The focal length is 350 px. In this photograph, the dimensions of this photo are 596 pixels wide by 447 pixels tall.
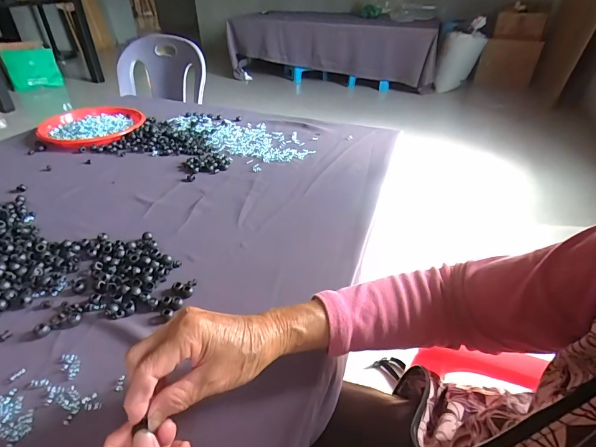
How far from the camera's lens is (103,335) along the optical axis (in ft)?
1.314

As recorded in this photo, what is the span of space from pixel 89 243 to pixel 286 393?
370 millimetres

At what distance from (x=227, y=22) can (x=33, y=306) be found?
257.0 centimetres

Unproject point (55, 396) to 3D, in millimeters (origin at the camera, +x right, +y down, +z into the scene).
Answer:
(-239, 171, 344)

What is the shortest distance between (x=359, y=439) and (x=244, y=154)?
0.584 meters

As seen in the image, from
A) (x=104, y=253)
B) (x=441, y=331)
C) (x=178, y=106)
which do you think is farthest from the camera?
(x=178, y=106)

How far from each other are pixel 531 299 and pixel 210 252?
1.316 feet

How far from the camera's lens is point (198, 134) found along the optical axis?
0.857m

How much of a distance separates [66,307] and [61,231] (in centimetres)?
17.6

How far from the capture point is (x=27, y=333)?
1.319 ft

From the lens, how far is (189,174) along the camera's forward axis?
702 mm

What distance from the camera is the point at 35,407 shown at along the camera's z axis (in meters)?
0.336

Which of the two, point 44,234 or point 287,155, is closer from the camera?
point 44,234

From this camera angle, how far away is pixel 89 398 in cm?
34.5

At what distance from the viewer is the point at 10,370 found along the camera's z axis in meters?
0.368

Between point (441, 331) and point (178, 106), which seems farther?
point (178, 106)

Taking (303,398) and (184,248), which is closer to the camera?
(303,398)

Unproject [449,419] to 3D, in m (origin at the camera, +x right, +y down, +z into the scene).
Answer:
(0.163, 0.211, 0.377)

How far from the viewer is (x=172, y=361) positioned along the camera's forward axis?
263 millimetres

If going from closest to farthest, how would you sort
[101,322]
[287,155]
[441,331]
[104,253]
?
[441,331] < [101,322] < [104,253] < [287,155]

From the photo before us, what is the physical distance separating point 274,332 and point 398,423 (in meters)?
0.265

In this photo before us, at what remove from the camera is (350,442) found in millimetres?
460

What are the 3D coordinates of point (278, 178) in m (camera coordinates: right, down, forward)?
(-0.041, -0.093, 0.717)
